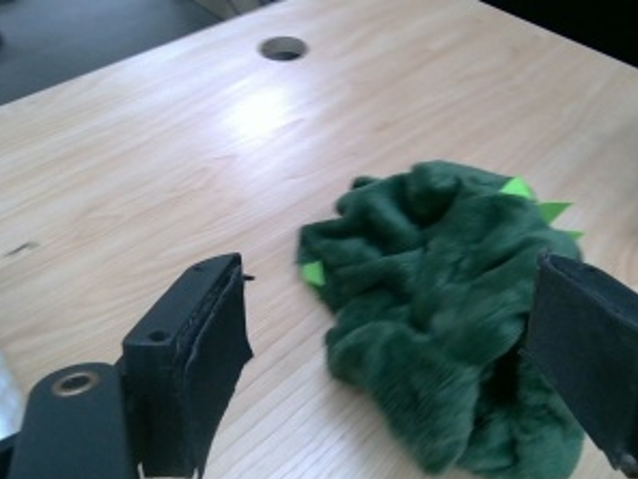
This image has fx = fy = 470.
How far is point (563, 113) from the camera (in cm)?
42.1
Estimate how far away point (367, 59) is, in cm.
46.6
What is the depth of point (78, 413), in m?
0.060
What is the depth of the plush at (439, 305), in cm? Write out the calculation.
Physical size ≈ 15.0 cm
Endpoints: (438, 160), (442, 469)
Size in pixels = √((442 − 438)² + (469 − 160)²) = 309 px
Distance = focal length × physical size ÷ size in pixels = 470 × 15.0 ÷ 309 = 22.8 cm
